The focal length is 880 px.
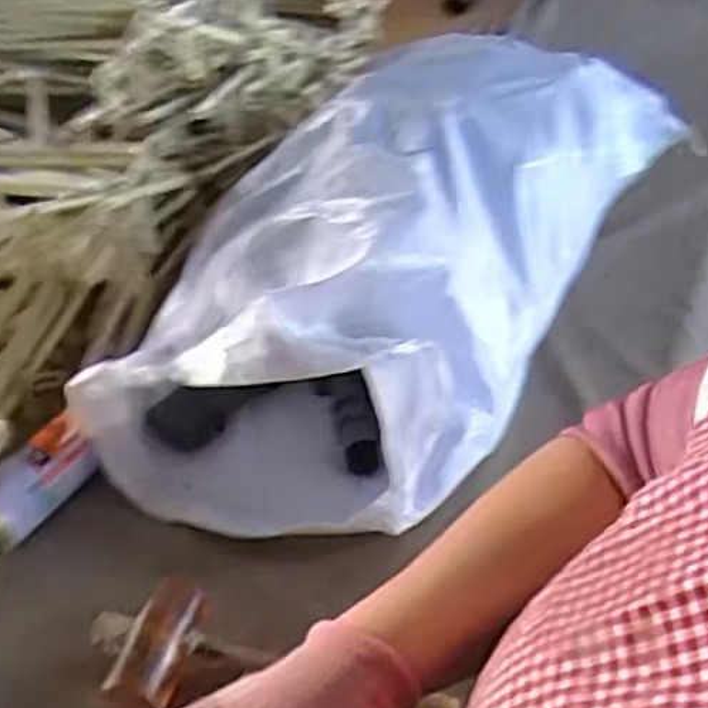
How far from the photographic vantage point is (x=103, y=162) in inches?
41.35

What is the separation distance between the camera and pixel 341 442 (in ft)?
2.785

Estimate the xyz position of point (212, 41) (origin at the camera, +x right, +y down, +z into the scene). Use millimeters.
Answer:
(-178, -394, 1098)

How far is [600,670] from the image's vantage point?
26.1 centimetres

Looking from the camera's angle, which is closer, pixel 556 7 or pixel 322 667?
pixel 322 667

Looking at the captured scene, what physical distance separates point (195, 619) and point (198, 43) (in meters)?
0.712

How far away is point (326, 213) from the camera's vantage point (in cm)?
83.0

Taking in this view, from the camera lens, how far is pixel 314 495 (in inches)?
33.55

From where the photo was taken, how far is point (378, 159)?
862 millimetres

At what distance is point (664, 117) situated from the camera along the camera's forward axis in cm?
110.3

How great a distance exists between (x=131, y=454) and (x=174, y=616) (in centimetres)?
18.0

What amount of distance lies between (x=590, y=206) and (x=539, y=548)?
2.208 feet

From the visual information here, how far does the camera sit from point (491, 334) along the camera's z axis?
0.814 meters

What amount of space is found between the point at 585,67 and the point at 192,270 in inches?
20.47

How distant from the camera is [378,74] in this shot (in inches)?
39.59

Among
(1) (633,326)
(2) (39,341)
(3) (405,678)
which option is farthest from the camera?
(1) (633,326)

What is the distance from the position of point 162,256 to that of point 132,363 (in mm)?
303

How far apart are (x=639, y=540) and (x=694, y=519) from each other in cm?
2.2

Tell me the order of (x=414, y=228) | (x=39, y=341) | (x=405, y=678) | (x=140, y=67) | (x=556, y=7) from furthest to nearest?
(x=556, y=7) > (x=140, y=67) > (x=39, y=341) > (x=414, y=228) > (x=405, y=678)

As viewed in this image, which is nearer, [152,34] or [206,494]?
[206,494]

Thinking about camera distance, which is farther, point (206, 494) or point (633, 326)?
point (633, 326)

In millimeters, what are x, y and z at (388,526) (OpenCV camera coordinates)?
(30, 148, 765)

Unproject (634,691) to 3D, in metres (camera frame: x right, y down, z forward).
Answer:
(0.077, 0.092, 0.246)
